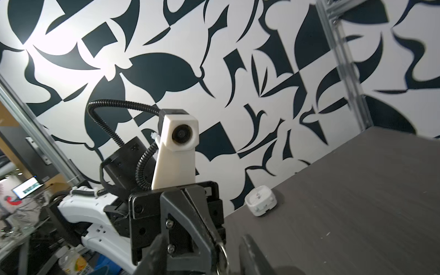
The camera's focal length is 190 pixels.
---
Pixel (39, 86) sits 56 cm from the camera.
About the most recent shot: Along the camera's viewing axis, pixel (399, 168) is 52 cm out.
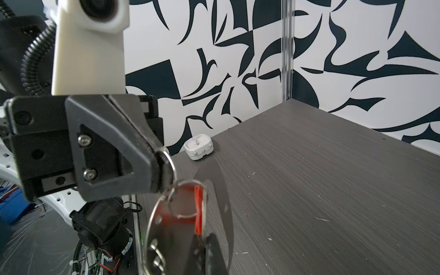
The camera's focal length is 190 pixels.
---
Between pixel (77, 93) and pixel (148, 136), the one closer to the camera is pixel (148, 136).
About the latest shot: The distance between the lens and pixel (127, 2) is 11 cm.
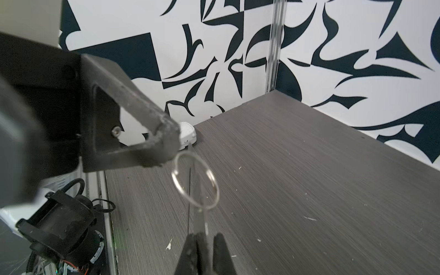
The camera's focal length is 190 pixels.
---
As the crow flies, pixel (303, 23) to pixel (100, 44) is 64 cm.
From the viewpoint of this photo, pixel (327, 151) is 54 cm away.
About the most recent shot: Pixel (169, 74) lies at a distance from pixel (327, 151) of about 52 cm.
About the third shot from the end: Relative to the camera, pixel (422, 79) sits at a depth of 53 cm.
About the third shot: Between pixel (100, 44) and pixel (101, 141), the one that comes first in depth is pixel (101, 141).
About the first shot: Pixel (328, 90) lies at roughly 73 cm from the camera.
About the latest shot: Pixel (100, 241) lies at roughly 36 cm from the camera.
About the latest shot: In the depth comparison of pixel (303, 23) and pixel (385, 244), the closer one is pixel (385, 244).
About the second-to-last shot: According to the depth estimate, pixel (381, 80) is 56 cm from the camera.
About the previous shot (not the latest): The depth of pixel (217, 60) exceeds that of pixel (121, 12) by 57 cm.
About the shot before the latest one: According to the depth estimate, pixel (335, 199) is 44 cm from the camera.
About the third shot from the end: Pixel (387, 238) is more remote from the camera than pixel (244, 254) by 32 cm.
